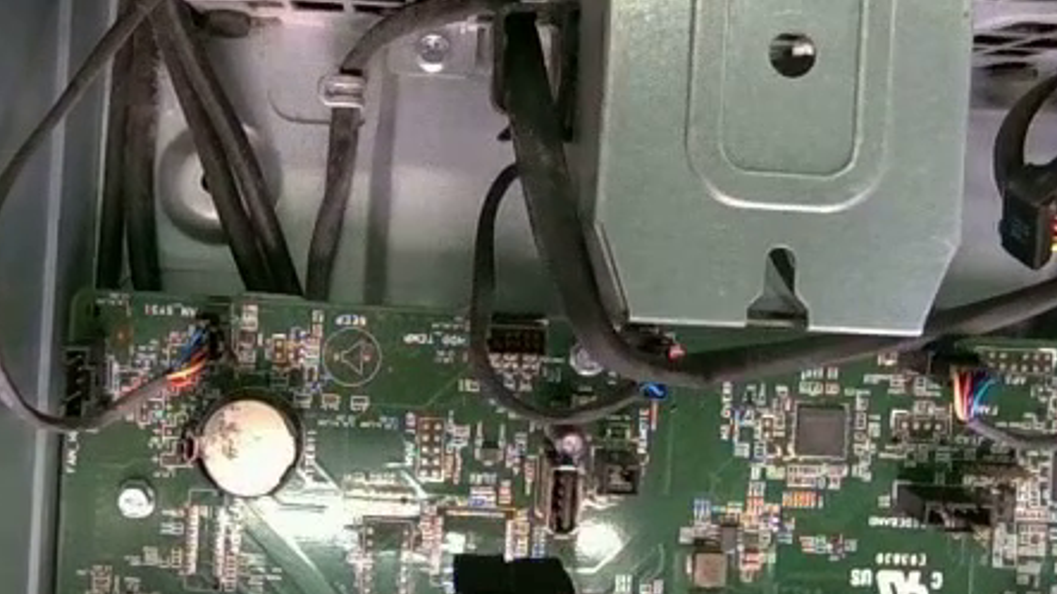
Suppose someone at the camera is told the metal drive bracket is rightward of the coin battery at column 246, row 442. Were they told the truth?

Yes

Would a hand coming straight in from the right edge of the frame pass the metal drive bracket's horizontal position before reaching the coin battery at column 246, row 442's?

Yes

